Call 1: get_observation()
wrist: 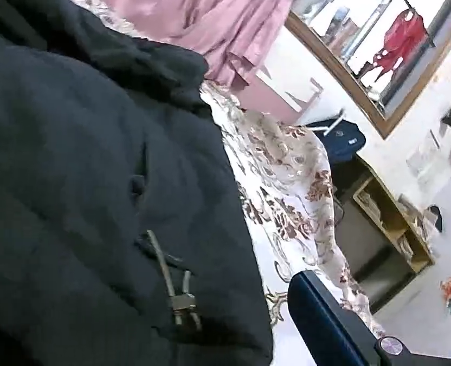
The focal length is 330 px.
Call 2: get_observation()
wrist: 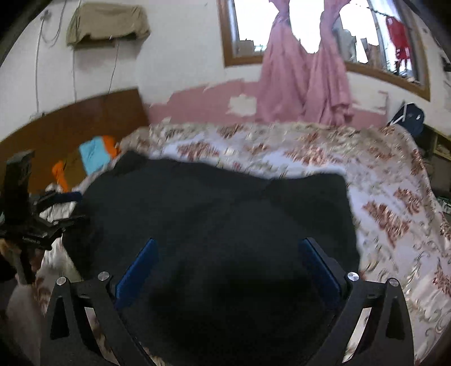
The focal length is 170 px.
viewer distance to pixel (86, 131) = 0.9 m
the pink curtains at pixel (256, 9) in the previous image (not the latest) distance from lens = 1.3 m
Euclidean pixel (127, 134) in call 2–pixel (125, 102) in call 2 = 0.3 m
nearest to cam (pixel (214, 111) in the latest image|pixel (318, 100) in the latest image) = pixel (318, 100) in the latest image
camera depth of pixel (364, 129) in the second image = 0.9 m
